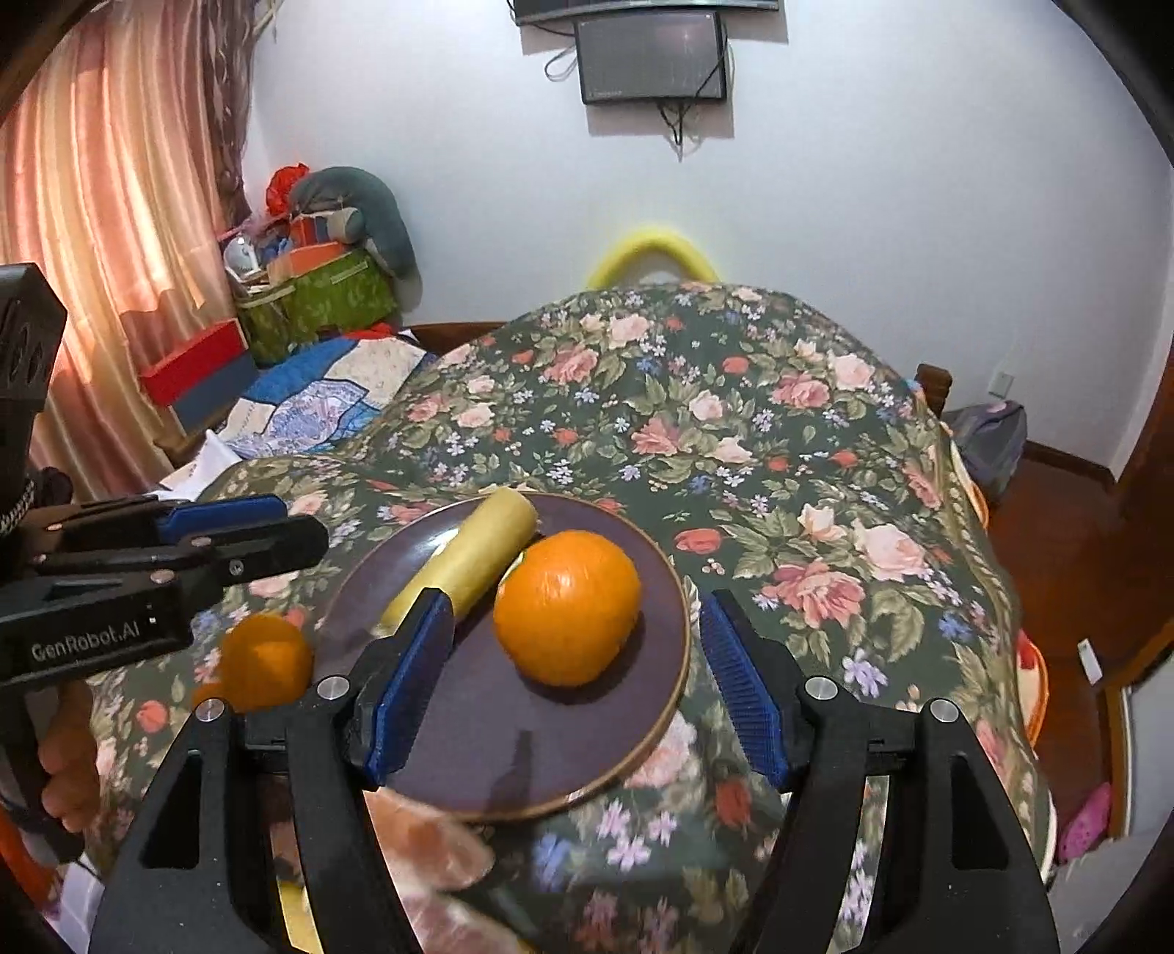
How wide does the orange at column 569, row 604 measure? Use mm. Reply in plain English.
Roughly 55 mm.
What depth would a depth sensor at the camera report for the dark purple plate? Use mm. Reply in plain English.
It's 177 mm away.
